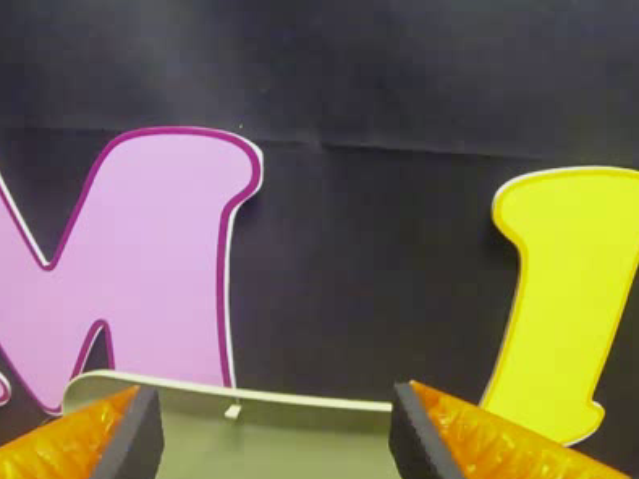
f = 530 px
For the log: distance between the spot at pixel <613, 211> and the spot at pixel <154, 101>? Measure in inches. 14.1 inches
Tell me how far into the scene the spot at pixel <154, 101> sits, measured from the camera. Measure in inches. 13.7 inches
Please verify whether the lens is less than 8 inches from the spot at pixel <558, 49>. no
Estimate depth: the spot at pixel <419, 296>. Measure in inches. 14.8 inches
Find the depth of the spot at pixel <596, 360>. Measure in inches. 15.3 inches
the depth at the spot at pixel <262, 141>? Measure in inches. 13.9 inches
